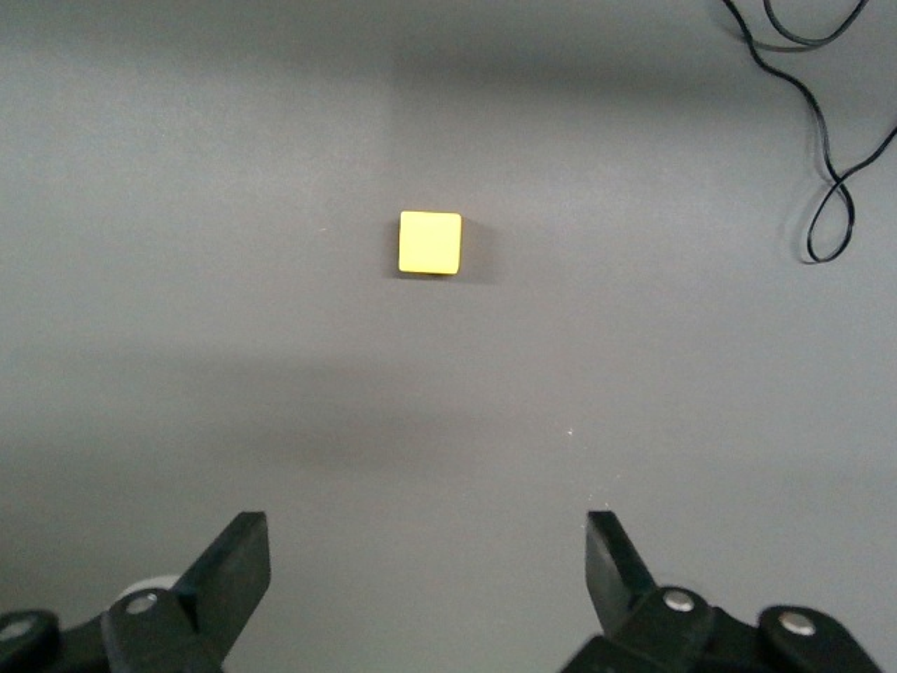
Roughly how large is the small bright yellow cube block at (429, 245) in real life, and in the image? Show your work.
Physical span ≈ 5.1 cm
Opposite edges: (428, 272), (431, 211)
Apparent span = √((431 − 428)² + (272 − 211)²) = 61 px
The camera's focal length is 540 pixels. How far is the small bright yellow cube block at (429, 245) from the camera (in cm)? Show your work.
Distance from the camera = focal length × physical span / apparent span = 540 × 5.1 / 61 = 45.1 cm
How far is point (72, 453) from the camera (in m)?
0.565
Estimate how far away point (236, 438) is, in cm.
55.4
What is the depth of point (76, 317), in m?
0.536
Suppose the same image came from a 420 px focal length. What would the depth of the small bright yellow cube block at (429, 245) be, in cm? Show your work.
Distance from the camera = focal length × physical span / apparent span = 420 × 5.1 / 61 = 35.1 cm
